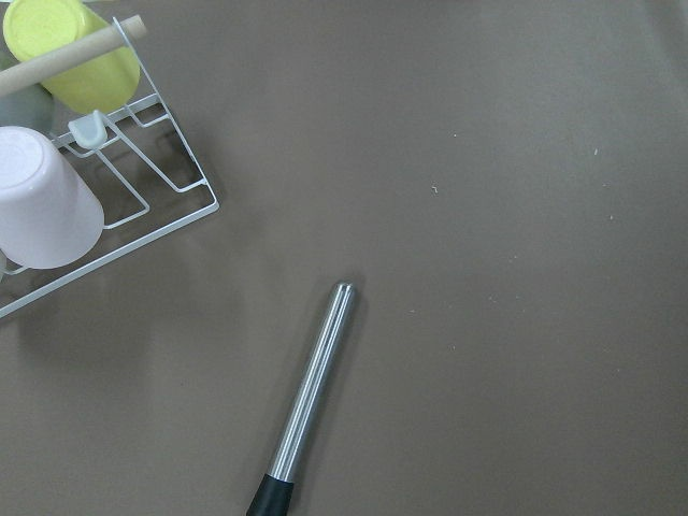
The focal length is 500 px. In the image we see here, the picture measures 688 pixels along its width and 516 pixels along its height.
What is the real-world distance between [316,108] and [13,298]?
13.06 inches

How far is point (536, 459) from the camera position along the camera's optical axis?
0.434 metres

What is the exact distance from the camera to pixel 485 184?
499 mm

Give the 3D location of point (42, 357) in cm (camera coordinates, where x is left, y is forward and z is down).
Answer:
(26.0, 42.9, 8.3)

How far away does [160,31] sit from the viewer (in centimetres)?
52.0

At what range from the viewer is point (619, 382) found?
0.456 meters

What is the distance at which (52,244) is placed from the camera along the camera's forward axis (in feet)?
1.129

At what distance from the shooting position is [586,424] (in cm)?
44.4

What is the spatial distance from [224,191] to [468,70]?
287mm

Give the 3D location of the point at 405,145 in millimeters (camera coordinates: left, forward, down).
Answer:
(-62, 504, -116)

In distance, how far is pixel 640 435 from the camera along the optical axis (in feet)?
1.458

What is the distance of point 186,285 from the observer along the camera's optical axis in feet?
1.488

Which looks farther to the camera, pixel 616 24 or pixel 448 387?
pixel 616 24

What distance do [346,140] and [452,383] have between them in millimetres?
255

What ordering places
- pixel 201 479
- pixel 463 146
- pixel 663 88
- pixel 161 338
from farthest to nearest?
pixel 663 88 → pixel 463 146 → pixel 161 338 → pixel 201 479

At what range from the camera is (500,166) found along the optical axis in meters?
0.505

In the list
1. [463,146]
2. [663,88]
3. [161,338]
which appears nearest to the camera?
[161,338]

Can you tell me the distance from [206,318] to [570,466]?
1.128 feet

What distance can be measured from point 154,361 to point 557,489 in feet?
1.196

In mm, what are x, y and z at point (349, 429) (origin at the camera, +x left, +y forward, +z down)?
(-5, 430, 145)

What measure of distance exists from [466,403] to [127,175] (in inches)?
14.88

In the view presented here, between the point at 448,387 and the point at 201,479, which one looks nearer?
the point at 201,479

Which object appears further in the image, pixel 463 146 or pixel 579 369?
pixel 463 146
